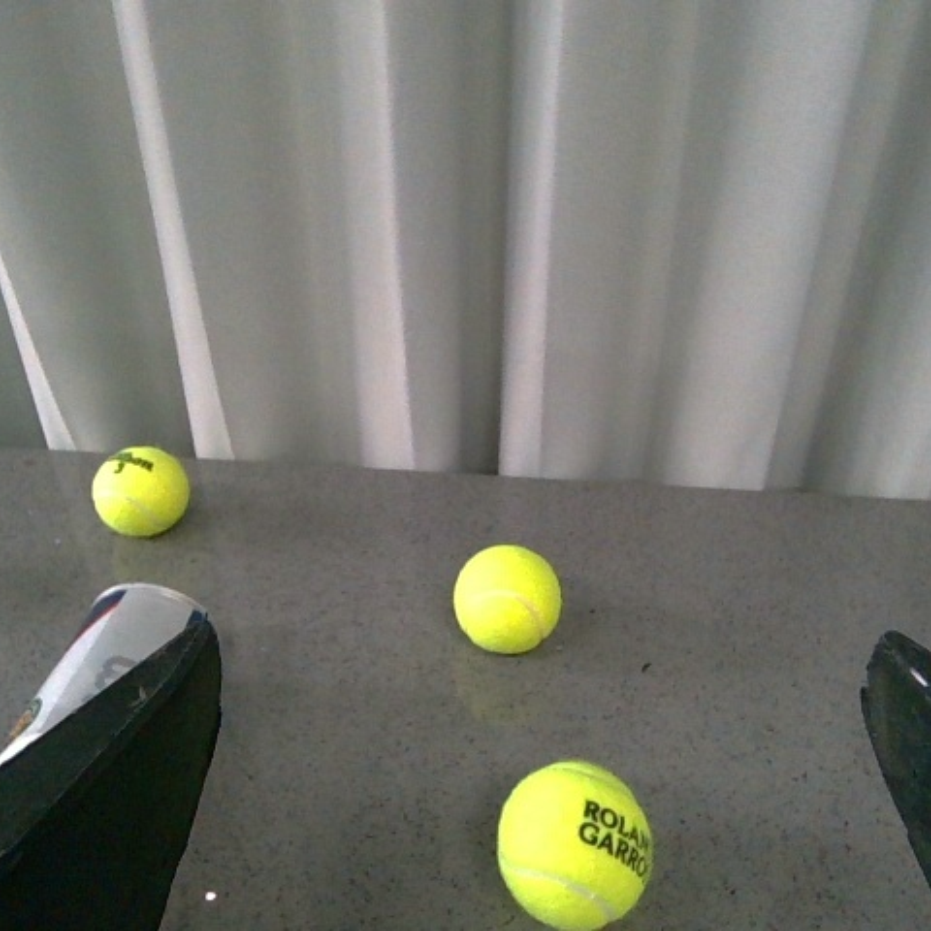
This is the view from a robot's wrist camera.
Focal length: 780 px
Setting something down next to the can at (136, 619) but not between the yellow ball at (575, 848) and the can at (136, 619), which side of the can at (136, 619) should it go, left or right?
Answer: left
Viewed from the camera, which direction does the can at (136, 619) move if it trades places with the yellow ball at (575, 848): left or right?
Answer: right
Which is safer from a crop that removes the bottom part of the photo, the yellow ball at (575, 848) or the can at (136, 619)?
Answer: the can
